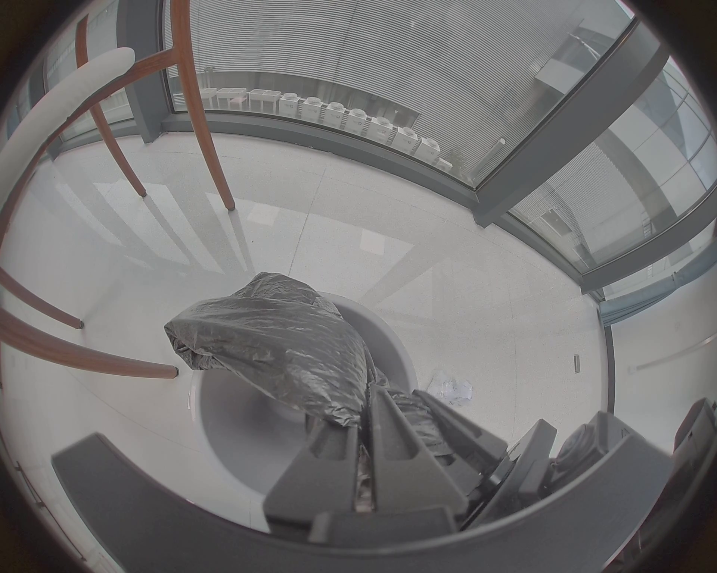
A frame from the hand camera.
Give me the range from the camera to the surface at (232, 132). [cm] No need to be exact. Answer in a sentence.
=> Along the camera's viewing axis, the surface at (232, 132) is 53cm out.
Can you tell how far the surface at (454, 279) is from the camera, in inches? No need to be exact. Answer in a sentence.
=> The surface at (454, 279) appears at a camera distance of 23in.
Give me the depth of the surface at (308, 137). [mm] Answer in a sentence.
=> The distance between the lens and the surface at (308, 137) is 576mm.
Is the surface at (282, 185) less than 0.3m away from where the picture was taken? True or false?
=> False.
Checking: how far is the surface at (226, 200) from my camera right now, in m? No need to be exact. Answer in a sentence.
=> From the viewpoint of this photo, the surface at (226, 200) is 0.40m away.
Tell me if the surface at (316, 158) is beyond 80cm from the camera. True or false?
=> False.
